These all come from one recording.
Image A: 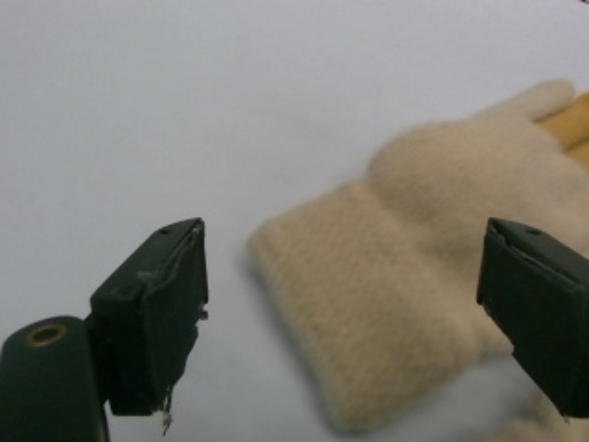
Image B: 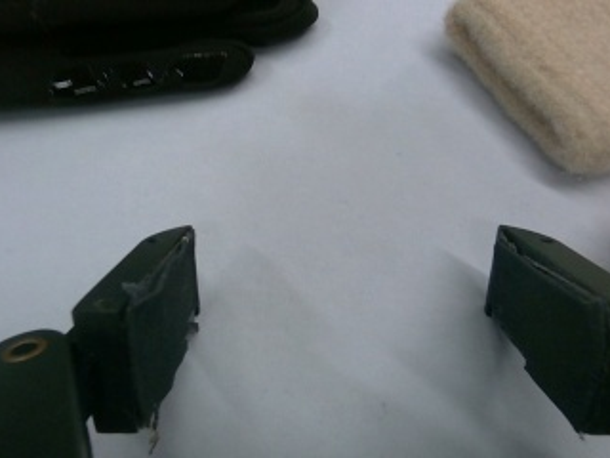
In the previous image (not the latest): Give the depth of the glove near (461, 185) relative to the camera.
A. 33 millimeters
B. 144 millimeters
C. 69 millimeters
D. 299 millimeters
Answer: B.
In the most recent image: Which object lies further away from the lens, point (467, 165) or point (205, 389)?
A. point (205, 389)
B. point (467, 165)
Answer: B.
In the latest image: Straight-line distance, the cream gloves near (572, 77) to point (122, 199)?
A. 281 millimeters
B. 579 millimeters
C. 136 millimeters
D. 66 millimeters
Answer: C.
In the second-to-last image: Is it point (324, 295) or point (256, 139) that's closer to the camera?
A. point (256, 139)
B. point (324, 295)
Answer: B.
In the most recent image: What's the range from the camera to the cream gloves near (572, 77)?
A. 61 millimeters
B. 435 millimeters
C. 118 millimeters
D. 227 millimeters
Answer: C.
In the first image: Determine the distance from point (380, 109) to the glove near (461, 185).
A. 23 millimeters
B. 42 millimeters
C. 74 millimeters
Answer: C.
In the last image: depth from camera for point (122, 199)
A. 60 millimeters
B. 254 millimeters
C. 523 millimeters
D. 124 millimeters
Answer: D.
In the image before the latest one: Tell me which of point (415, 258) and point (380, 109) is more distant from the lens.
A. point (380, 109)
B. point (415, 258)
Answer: A.
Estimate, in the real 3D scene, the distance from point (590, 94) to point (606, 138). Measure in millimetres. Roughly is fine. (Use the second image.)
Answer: 14 millimeters
